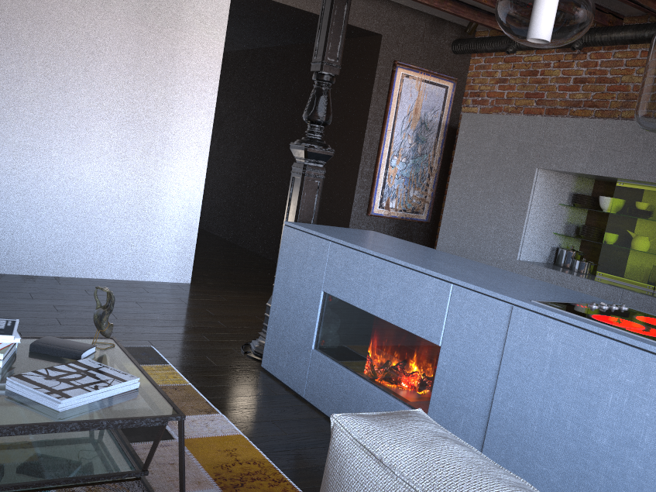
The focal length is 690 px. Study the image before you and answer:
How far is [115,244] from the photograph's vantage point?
5415mm

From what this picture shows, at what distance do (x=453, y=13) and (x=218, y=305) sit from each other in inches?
125

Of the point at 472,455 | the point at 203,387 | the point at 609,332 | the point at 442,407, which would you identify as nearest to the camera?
the point at 472,455

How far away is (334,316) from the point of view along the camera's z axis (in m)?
3.29

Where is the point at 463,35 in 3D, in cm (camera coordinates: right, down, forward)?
(134, -208, 684)

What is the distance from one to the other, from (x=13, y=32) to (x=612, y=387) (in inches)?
177

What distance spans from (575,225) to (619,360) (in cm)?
381

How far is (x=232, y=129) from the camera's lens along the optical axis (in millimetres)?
8954

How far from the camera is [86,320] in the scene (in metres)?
4.20

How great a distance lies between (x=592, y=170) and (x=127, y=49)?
3.50m

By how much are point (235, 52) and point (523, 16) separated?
278 inches

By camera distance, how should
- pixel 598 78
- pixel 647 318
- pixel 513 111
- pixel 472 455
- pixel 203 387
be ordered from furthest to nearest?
pixel 513 111, pixel 598 78, pixel 203 387, pixel 647 318, pixel 472 455

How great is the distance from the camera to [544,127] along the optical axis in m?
5.20

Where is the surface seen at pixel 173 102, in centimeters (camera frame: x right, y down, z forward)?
(-121, -113, 545)

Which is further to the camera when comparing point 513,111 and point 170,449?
point 513,111

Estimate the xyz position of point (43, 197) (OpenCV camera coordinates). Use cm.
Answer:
(-209, -35, 508)

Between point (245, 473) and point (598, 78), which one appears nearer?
point (245, 473)

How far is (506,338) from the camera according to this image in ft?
7.75

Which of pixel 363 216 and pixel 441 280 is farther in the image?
pixel 363 216

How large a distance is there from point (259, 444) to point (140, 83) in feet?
11.2

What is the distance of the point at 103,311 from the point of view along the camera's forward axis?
242 cm

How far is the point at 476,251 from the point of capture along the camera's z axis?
5684 mm

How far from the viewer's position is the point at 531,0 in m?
2.44
